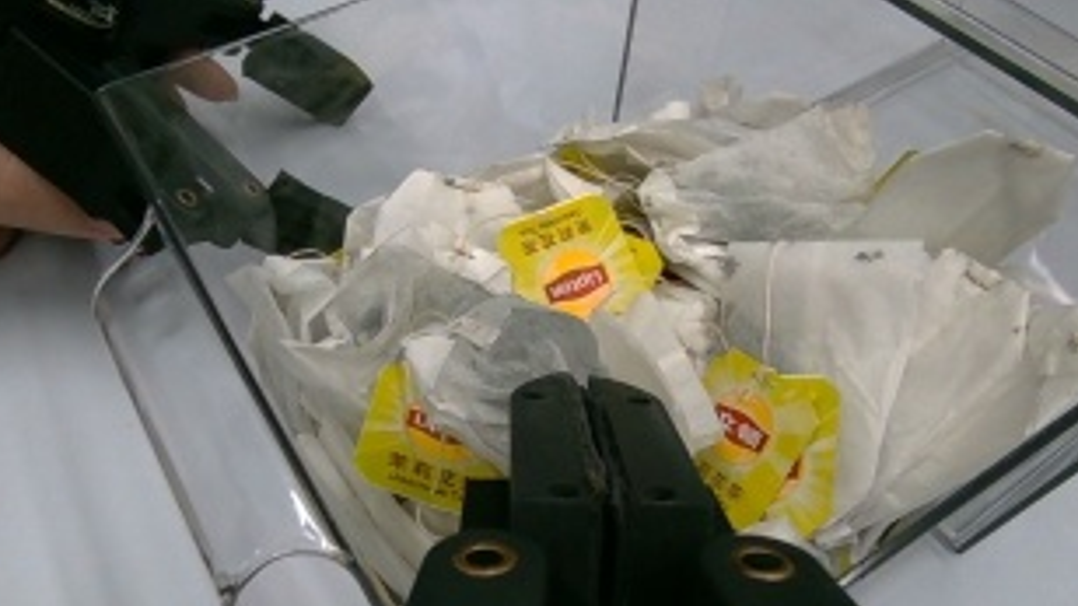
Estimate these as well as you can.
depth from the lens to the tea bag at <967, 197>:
15.4 centimeters
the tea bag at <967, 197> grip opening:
2.4 centimeters
